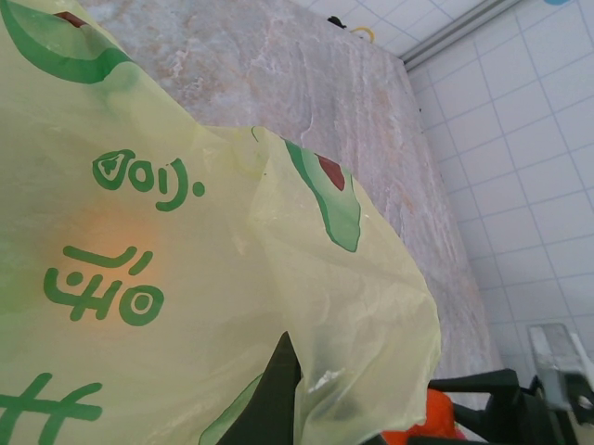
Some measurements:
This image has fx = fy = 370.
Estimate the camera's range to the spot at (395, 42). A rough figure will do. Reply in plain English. 0.71 metres from the camera.
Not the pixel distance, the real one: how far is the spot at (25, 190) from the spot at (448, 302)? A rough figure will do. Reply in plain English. 0.56 metres
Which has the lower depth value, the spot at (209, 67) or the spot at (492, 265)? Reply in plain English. Should be the spot at (209, 67).
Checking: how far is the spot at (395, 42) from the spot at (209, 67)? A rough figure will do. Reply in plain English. 0.50 metres or so.
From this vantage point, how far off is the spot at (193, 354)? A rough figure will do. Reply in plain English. Approximately 0.22 metres.
